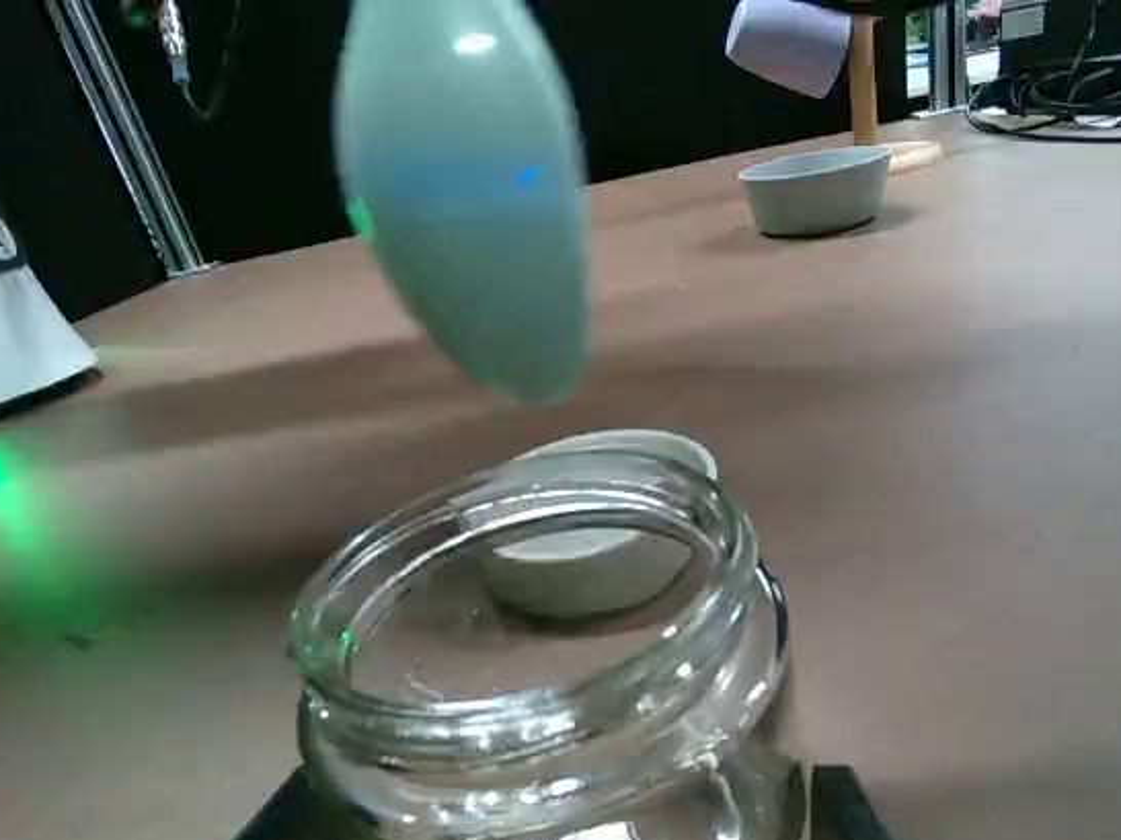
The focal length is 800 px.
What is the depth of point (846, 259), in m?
0.523
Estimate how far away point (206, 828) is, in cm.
18.5
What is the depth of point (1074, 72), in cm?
88.9
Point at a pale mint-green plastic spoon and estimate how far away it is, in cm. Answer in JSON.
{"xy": [465, 196], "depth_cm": 18.5}
